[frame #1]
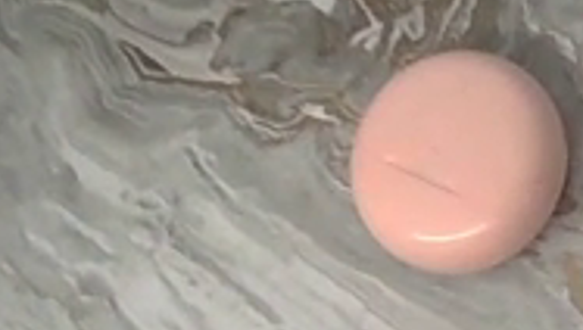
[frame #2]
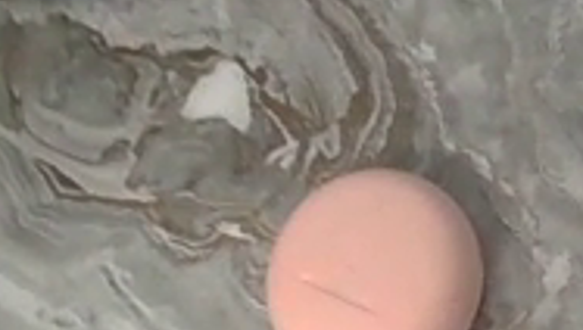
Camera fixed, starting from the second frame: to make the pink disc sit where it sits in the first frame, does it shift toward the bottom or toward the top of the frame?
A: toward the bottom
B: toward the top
B
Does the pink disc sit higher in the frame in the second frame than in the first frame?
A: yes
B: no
B
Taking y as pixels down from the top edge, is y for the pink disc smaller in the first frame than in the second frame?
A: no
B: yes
B
